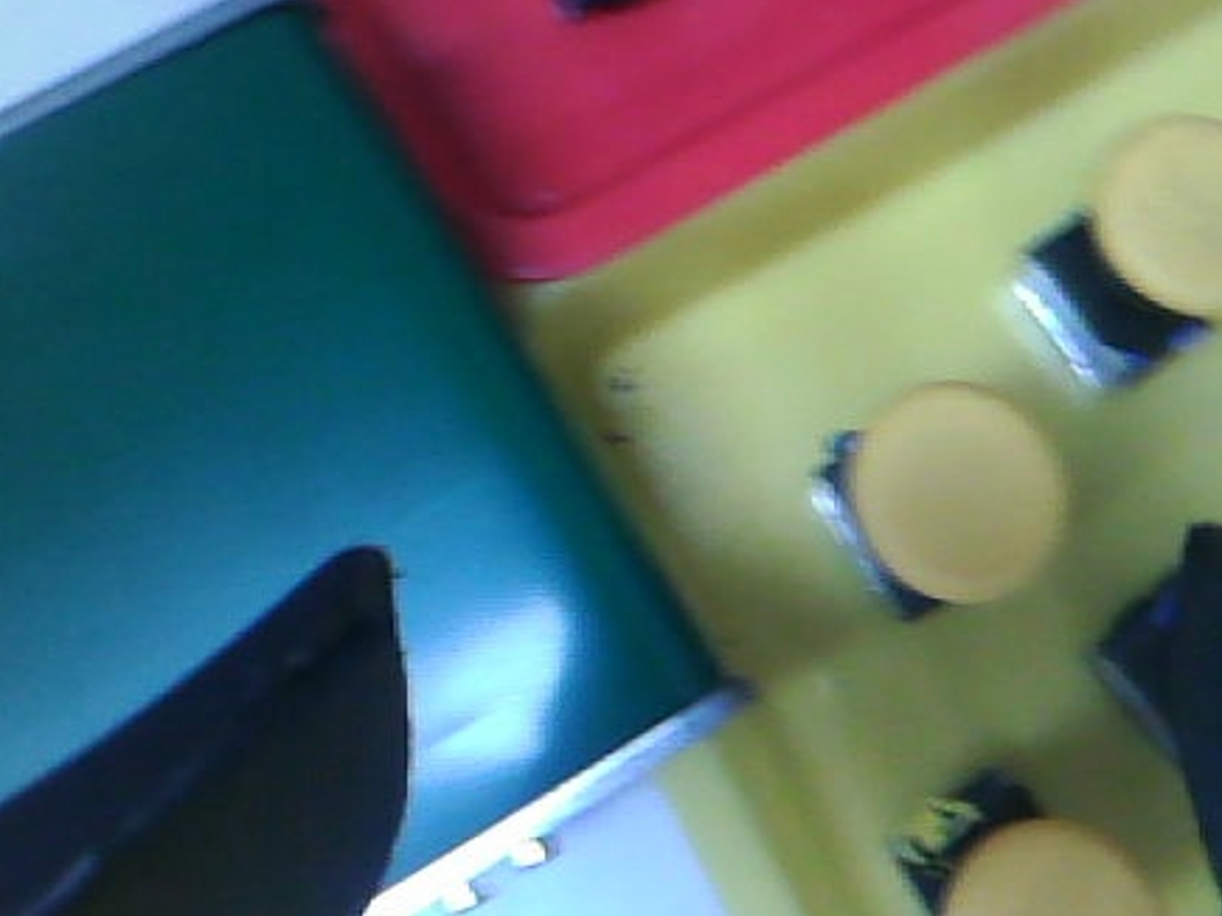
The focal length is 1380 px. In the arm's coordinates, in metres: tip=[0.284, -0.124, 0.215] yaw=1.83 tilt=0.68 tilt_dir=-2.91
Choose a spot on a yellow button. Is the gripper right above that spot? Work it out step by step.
Yellow button: pixel (953, 481)
Spot straight below the gripper: (797, 697)
Gap right in the picture ≈ 0.028 m
Gap up in the picture ≈ 0.034 m
Picture right, in the arm's axes = (cos(yaw), sin(yaw)) = (cos(1.83), sin(1.83)) = (-0.256, 0.967)
Picture up, in the arm's axes = (-sin(yaw), cos(yaw)) = (-0.967, -0.256)
Move = gap right × picture right + gap up × picture up = 0.028 × (-0.256, 0.967) + 0.034 × (-0.967, -0.256) = (-0.040, 0.018) m
Goal = tip + move = (0.284, -0.124) + (-0.040, 0.018) = (0.244, -0.106) m
Length of the move = √((-0.040)² + 0.018²) = 0.044 m
Lined up (within 0.02 m)? 0.044 ≥ 0.02, so no
